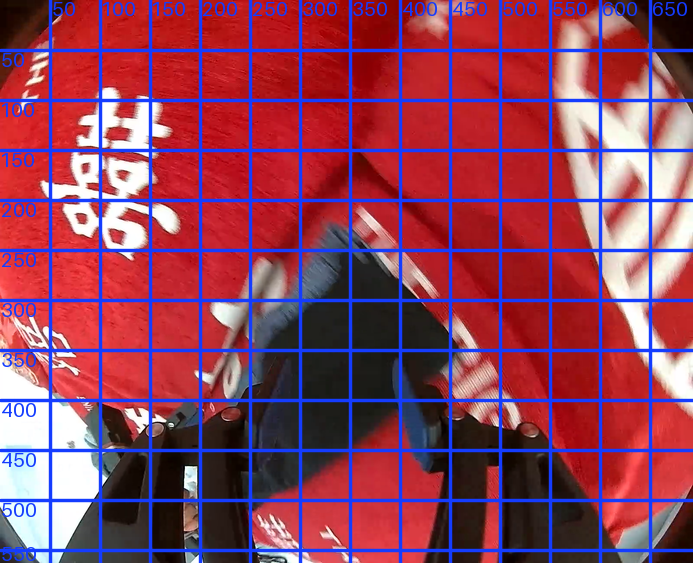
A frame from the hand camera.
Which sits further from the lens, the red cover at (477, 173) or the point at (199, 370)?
The point at (199, 370)

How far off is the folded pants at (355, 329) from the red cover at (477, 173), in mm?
153 mm

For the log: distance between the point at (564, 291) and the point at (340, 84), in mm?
243 mm

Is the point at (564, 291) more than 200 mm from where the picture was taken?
No

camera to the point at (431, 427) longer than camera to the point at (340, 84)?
No

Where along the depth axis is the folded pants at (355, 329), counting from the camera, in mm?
218 mm

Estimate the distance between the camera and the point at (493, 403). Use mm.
142 mm

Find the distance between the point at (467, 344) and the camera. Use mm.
163 mm

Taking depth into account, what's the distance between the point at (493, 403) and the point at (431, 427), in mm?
98 mm

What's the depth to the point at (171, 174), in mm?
216 mm

